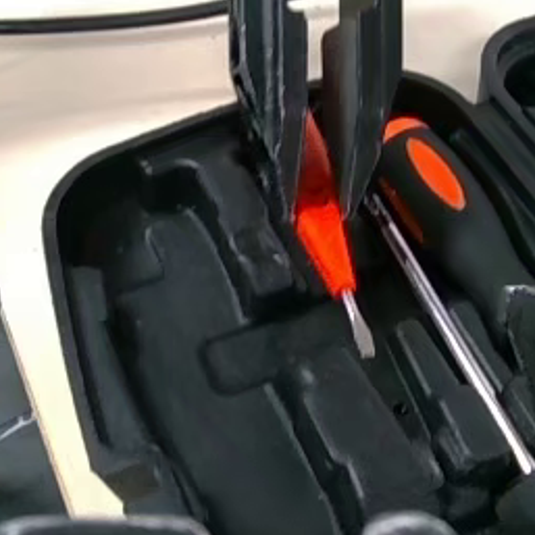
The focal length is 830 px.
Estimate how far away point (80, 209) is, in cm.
24.7
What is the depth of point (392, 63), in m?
0.23
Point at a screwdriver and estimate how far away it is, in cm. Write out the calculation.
Location: (440, 202)
Edge pixels: (429, 249), (490, 203)
Size in the image = √((490 - 429)² + (249 - 203)²) = 76 px
Real size ≈ 2.3 cm
Distance = focal length · real size / size in the image = 830 · 2.3 / 76 = 25.1 cm
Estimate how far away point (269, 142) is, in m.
0.22
